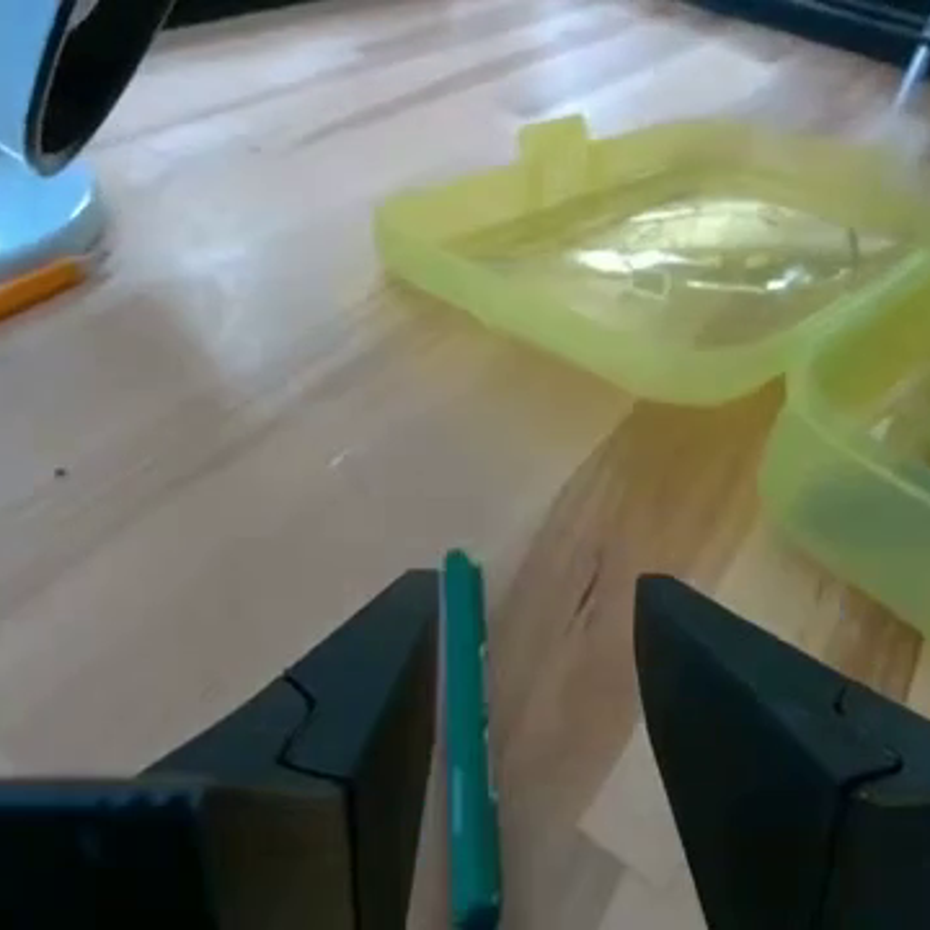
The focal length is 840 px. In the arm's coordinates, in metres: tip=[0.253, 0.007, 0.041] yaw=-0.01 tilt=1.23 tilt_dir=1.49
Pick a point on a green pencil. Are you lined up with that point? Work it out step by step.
Green pencil: pixel (466, 750)
Spot straight below the gripper: (484, 805)
Error right in the image ≈ -0.003 m
Error up in the image ≈ 0.010 m
Image right, in the arm's axes = (cos(yaw), sin(yaw)) = (cos(-0.01), sin(-0.01)) = (1.000, -0.010)
Image up, in the arm's axes = (-sin(yaw), cos(yaw)) = (0.010, 1.000)
Move = error right * image right + error up * image up = -0.003 * (1.000, -0.010) + 0.010 * (0.010, 1.000) = (-0.003, 0.010) m
Goal = tip + move = (0.253, 0.007) + (-0.003, 0.010) = (0.250, 0.017) m
Length of the move = sqrt((-0.003)^2 + 0.010^2) = 0.010 m
Lined up (within 0.02 m)? 0.010 < 0.02, so yes
